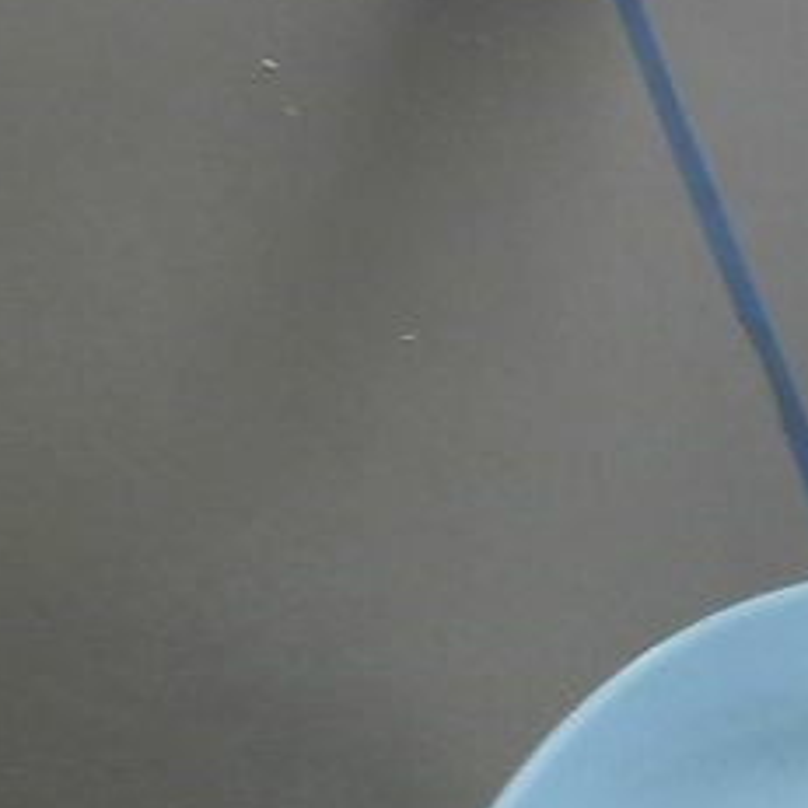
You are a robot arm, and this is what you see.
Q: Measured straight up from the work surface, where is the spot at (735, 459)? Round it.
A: 0 cm
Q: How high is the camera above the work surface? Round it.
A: 29 cm
